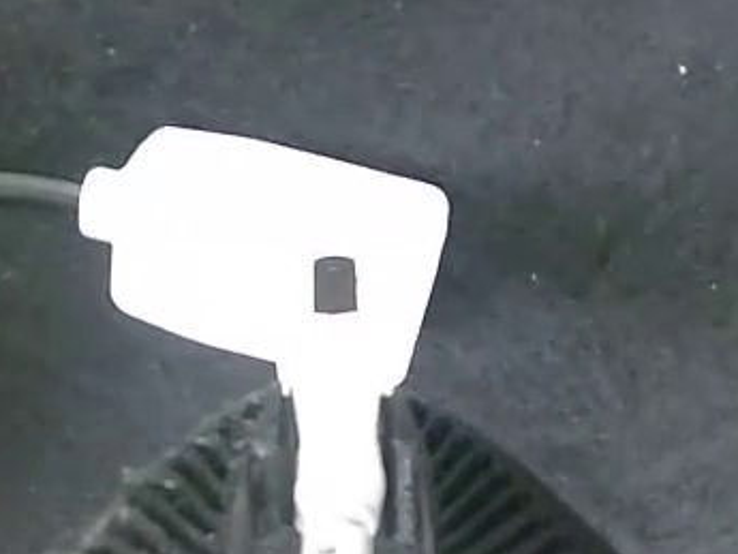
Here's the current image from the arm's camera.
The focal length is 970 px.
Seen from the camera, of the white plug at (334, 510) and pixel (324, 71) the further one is pixel (324, 71).
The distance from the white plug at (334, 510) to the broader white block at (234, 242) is 4.6 centimeters.
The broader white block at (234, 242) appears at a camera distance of 14.7 centimeters.
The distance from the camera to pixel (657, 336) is 16.7 centimeters.
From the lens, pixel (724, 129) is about 14.5 centimeters away.
